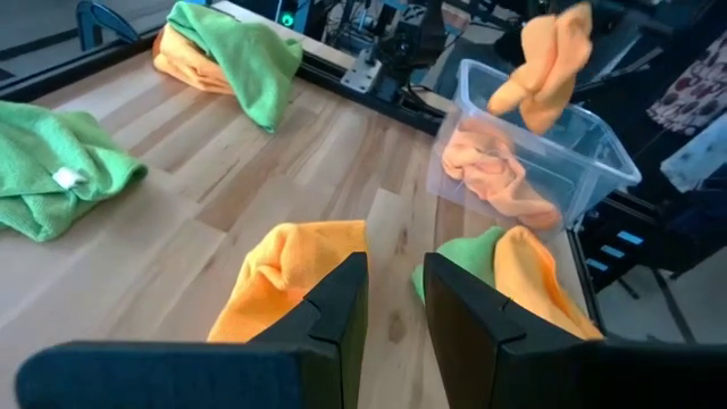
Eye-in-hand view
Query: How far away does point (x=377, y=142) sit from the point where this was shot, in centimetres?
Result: That's 60.0cm.
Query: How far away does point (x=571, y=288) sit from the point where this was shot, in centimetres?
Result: 50.5cm.
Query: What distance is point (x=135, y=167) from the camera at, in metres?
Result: Point (x=135, y=167) sits about 0.356m away.
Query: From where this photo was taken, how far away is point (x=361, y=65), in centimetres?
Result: 72.2cm from the camera.
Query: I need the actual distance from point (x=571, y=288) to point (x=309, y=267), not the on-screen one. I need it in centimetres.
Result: approx 38.8cm
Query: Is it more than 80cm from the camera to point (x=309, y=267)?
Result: no
